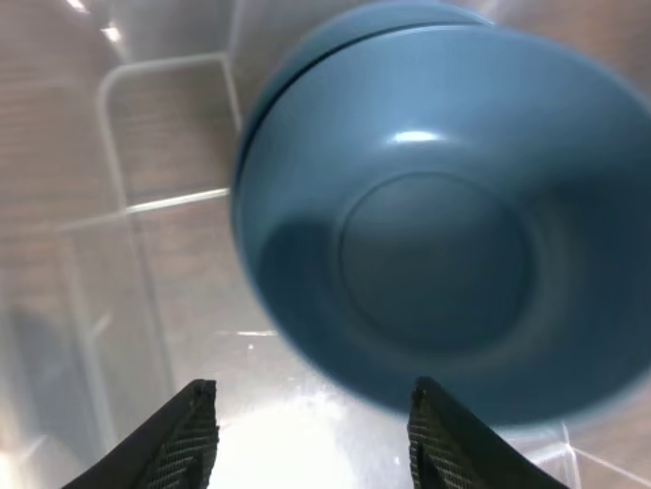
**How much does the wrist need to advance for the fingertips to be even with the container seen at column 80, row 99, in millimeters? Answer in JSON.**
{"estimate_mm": 167}

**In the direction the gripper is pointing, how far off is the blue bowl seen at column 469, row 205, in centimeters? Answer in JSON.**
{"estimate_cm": 14.3}

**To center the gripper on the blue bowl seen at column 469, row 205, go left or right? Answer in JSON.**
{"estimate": "right"}

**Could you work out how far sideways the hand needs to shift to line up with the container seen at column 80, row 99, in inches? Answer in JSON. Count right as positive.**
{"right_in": -4.5}

